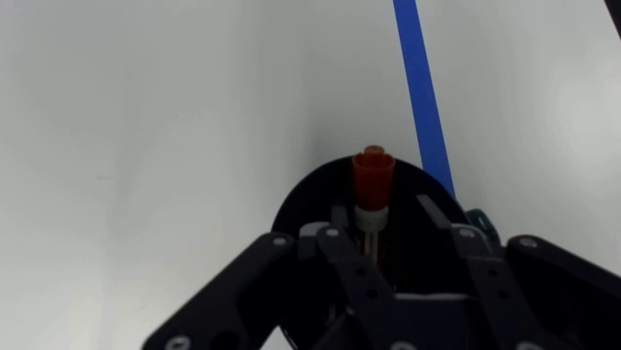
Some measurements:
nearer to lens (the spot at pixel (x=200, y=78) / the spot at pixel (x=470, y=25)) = the spot at pixel (x=200, y=78)
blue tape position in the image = (x=421, y=95)
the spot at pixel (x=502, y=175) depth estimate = 29 cm
